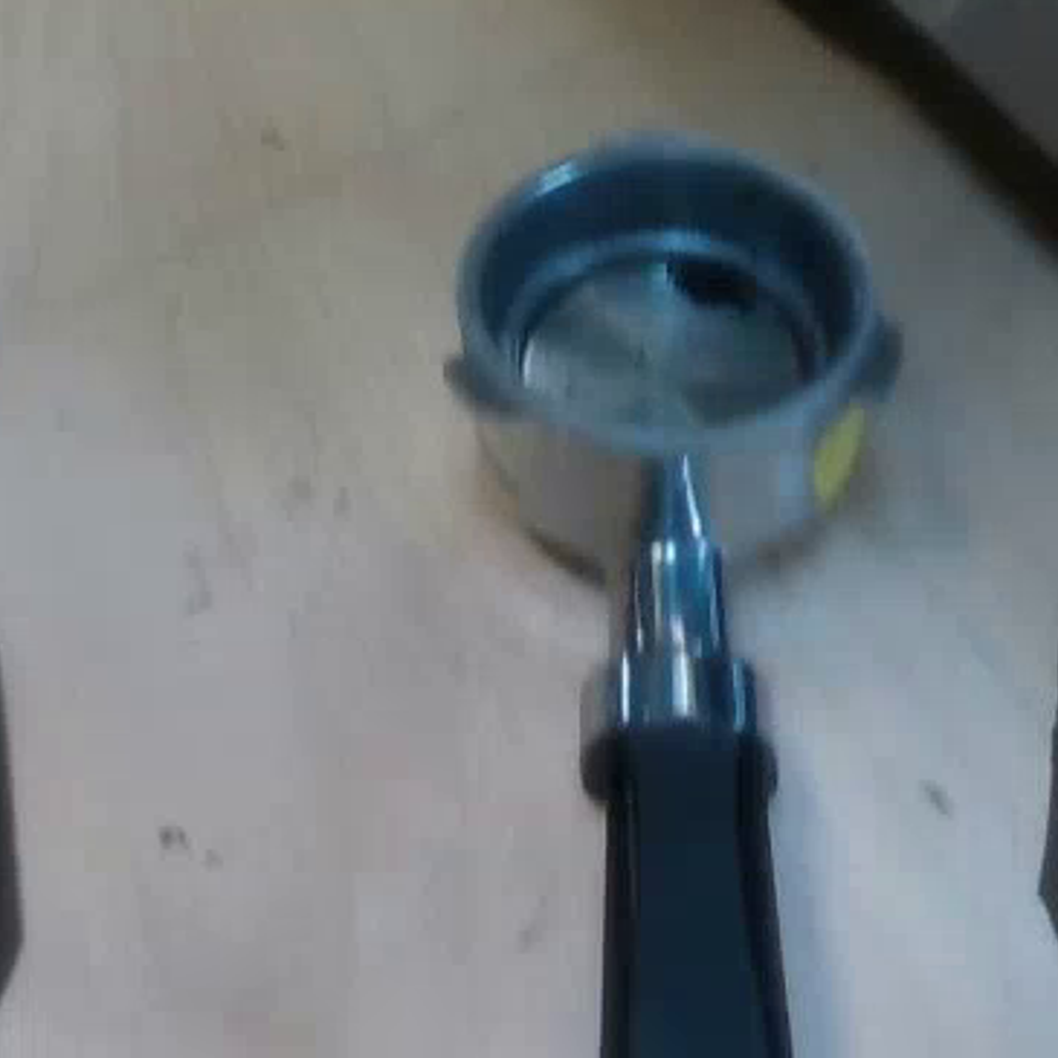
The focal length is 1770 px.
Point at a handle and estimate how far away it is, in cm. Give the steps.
Pixel: (685, 789)
Endpoints: (608, 896), (773, 887)
Apparent size = √((773 - 608)² + (896 - 887)²) = 165 px
Actual size ≈ 2.0 cm
Depth = focal length · actual size / apparent size = 1770 · 2.0 / 165 = 21.5 cm
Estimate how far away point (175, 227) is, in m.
0.303
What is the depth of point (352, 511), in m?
0.271
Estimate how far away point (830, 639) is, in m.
0.260
